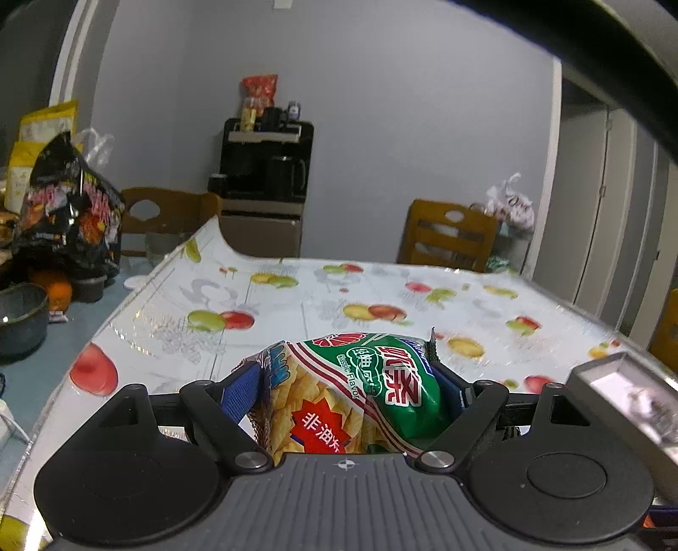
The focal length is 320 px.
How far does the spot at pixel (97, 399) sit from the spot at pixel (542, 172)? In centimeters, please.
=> approximately 203.8 cm
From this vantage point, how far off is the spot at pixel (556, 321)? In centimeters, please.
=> approximately 56.0 cm
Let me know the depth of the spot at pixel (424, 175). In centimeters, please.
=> approximately 146.5 cm
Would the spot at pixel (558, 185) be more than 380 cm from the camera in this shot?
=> no
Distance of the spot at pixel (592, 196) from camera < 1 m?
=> no
